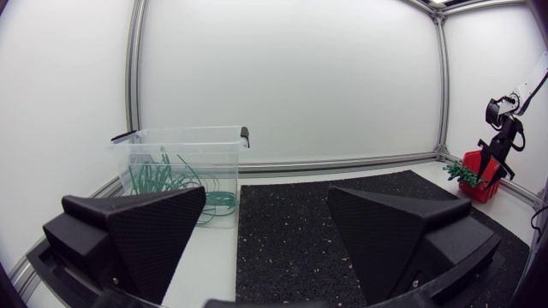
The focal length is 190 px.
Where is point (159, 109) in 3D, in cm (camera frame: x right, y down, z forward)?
(-35.2, -10.1, 57.2)

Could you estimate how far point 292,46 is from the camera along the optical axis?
571 mm

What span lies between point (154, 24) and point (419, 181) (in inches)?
40.27

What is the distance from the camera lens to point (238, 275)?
21.8cm

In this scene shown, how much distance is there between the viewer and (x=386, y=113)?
2.147 ft

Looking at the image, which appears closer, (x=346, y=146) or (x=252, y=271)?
(x=252, y=271)

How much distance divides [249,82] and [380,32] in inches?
22.01

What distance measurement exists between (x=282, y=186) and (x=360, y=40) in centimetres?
57.7

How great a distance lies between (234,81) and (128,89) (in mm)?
352

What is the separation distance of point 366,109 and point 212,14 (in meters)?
0.628

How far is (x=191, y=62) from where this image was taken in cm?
55.1

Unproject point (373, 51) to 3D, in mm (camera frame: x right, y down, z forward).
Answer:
(407, -330, 597)

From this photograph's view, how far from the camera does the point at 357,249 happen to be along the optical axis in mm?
75

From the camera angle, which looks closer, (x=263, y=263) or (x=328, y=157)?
(x=263, y=263)

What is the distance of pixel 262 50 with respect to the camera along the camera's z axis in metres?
0.565

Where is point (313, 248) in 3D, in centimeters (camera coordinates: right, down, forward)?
(7.8, 17.7, 27.3)

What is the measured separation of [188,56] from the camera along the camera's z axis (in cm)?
54.6

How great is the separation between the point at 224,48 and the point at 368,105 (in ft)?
1.773

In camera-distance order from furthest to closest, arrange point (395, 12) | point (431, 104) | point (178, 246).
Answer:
point (431, 104) → point (395, 12) → point (178, 246)

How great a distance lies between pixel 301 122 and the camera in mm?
629

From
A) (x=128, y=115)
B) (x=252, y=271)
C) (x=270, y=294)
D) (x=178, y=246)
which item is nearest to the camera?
(x=178, y=246)

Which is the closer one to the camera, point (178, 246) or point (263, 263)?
point (178, 246)

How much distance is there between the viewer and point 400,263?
4.4 centimetres
